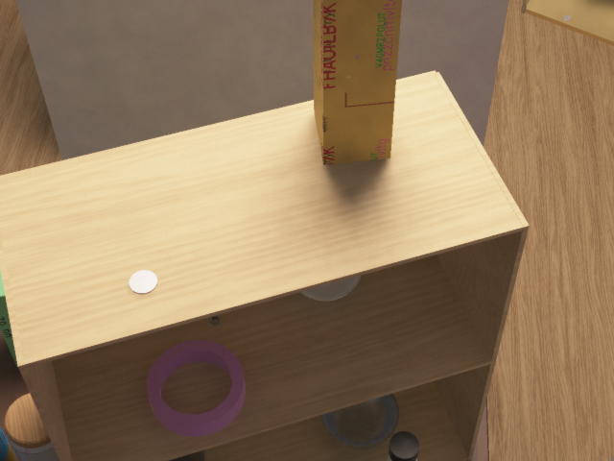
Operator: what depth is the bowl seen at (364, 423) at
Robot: 4.3 ft
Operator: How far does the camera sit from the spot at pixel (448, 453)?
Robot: 4.2 ft
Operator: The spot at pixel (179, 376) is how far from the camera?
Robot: 3.6 ft
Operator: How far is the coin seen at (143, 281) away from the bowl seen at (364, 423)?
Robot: 1.7 ft
